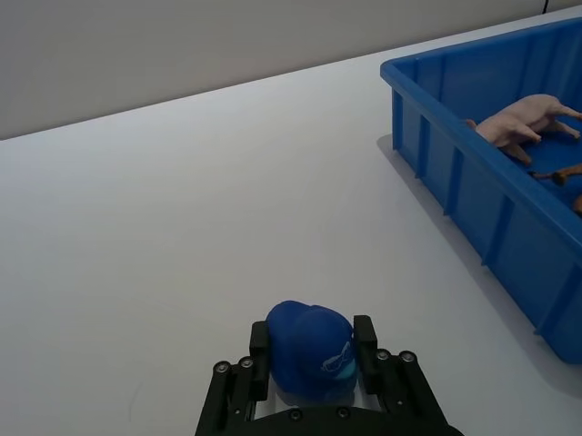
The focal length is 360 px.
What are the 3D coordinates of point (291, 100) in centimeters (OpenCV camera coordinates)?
(-0.1, -13.1, 41.9)

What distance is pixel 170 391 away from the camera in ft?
0.56

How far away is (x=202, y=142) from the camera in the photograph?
366 millimetres

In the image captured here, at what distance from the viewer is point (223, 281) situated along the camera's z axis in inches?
8.61

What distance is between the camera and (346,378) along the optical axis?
15.0 cm

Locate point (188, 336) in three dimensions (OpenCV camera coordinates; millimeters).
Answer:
(-56, 67, 192)

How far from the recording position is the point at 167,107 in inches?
18.21

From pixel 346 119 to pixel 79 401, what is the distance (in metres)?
0.31

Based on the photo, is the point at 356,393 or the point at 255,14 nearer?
the point at 356,393

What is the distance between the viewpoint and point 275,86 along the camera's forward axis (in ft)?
1.52

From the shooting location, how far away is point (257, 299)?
0.673 ft

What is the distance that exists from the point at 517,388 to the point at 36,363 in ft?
0.77

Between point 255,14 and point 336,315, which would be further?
point 255,14

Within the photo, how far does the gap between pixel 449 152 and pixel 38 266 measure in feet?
0.93

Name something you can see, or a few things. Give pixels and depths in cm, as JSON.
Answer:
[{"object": "box", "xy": [483, 172], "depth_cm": 15.9}, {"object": "white table", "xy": [183, 200], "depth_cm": 29.0}]

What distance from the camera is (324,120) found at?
366 mm

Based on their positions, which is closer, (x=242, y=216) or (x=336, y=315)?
(x=336, y=315)

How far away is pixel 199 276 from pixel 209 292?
16mm
